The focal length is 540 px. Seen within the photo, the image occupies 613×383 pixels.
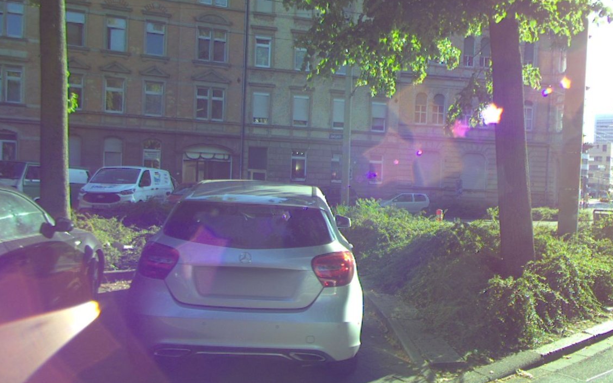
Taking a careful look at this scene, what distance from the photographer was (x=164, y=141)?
112 ft

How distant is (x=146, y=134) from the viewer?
3367 centimetres

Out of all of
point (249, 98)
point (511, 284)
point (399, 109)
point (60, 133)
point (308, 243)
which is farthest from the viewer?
point (399, 109)

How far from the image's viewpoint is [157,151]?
34.1 m

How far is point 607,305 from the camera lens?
6.71 metres

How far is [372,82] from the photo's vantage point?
10.2 metres

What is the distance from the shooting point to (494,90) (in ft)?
20.9

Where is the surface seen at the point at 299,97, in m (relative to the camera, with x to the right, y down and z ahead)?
(-0.42, -6.11, 36.53)

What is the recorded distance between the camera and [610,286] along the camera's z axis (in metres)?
7.54

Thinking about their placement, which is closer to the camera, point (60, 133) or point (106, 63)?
point (60, 133)

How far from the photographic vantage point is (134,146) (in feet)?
110

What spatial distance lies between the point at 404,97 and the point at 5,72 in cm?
2503

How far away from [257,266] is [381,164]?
34.8 meters

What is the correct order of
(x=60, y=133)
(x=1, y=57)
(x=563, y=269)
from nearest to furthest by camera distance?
(x=563, y=269), (x=60, y=133), (x=1, y=57)

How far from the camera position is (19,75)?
31.2 meters

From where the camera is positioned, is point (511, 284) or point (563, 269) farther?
point (563, 269)

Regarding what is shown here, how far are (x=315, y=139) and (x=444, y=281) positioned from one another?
31150 mm

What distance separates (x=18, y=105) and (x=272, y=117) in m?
14.9

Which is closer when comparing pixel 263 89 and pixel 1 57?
pixel 1 57

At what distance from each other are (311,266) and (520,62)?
17.3 feet

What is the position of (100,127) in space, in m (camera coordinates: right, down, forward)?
(-12.33, -3.68, 32.72)

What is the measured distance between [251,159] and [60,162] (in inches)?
1118

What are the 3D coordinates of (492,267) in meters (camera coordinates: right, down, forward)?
(2.33, 0.91, 6.65)
